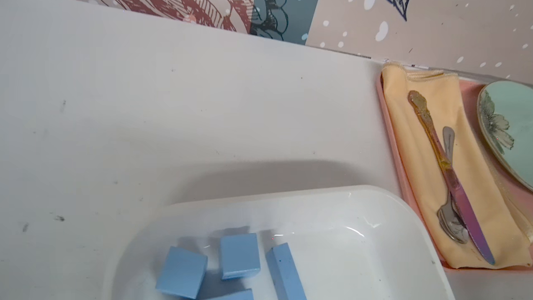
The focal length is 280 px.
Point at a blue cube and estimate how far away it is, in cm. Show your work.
Location: (181, 278)
Opposite edges: (163, 267), (202, 280)
Span in pixels = sqrt((202 - 163)**2 + (280 - 267)**2) = 41 px
True span ~ 3.0 cm
Distance = focal length * true span / span in pixels = 280 * 3.0 / 41 = 20.5 cm
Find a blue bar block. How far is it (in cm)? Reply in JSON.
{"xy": [292, 299], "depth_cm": 22.5}
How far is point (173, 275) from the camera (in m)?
0.21
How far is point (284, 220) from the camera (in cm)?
25.5
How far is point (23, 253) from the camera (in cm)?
22.1
